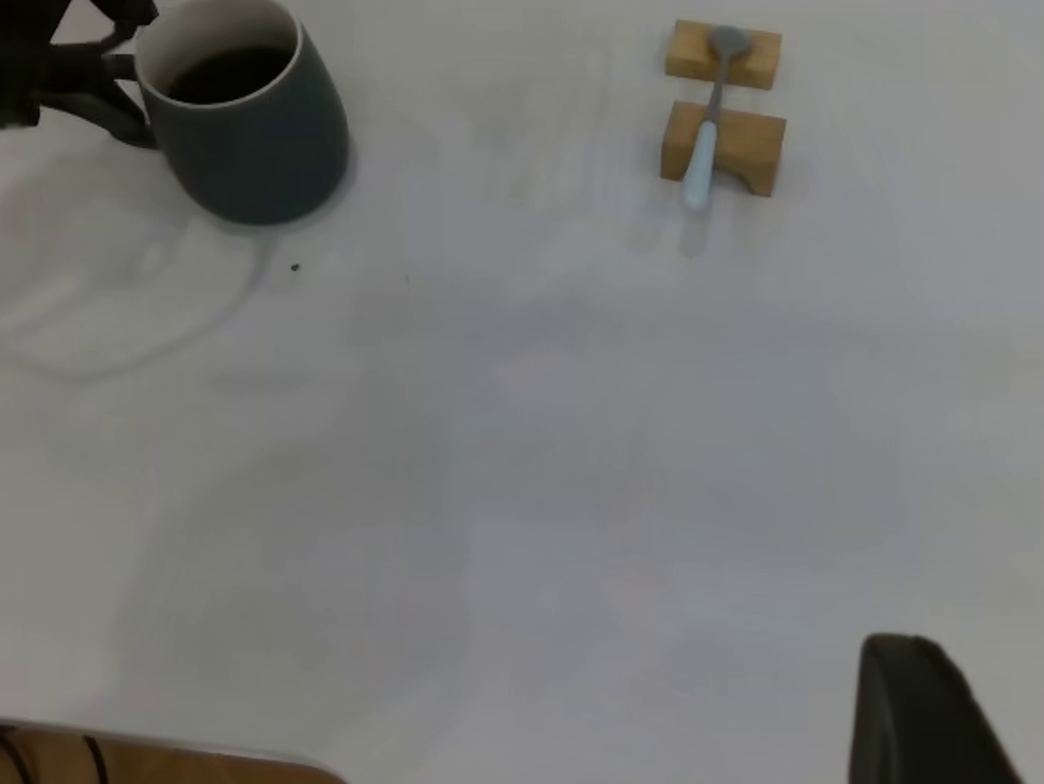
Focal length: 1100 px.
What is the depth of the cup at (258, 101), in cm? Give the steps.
True size ≈ 8.9 cm
Edges: (161, 150), (324, 68)
Size in pixels = √((324 − 161)² + (150 − 68)²) = 182 px
Distance = focal length × true size / size in pixels = 1100 × 8.9 / 182 = 53.8 cm
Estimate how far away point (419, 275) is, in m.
0.556
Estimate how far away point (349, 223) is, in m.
0.573
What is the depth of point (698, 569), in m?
0.479
